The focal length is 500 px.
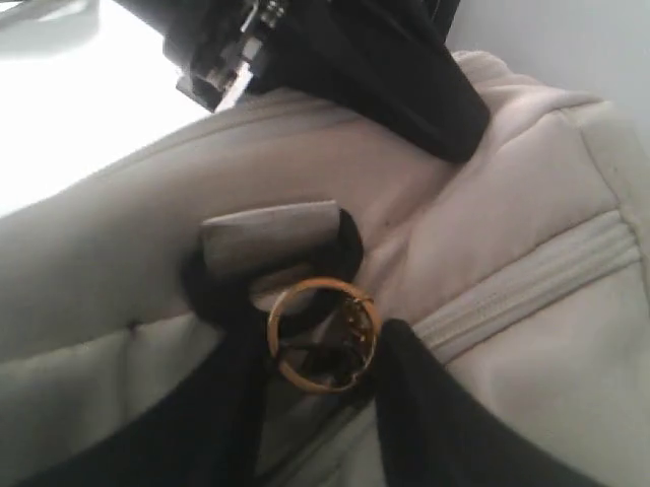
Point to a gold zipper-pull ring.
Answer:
(318, 387)

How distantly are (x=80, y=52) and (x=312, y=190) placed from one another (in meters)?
0.445

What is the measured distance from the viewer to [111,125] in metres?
0.413

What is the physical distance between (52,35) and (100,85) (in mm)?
88

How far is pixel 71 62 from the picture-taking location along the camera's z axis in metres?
0.472

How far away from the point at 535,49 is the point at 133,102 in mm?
565

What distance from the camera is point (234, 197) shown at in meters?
0.125

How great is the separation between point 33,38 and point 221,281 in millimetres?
469

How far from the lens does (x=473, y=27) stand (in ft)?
2.564

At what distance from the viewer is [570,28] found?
67.8cm

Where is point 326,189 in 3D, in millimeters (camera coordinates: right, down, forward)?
(1, -8, 136)

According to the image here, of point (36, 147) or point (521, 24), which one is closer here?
point (36, 147)

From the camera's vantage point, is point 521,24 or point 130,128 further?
point 521,24

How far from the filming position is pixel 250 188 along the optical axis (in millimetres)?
127

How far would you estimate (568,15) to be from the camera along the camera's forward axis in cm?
67.6

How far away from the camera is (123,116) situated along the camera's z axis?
42.2 centimetres

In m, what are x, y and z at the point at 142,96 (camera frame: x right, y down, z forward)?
(-0.159, -0.107, 0.444)
